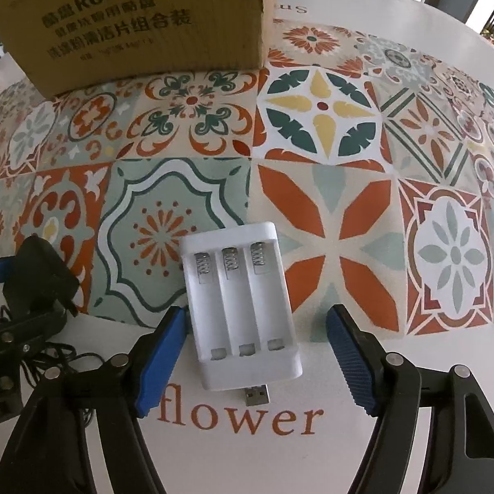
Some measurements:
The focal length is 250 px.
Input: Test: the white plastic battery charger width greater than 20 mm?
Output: Yes
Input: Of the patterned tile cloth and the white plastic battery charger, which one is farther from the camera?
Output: The patterned tile cloth
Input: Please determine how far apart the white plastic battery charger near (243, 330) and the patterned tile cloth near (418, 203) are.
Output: 130 mm
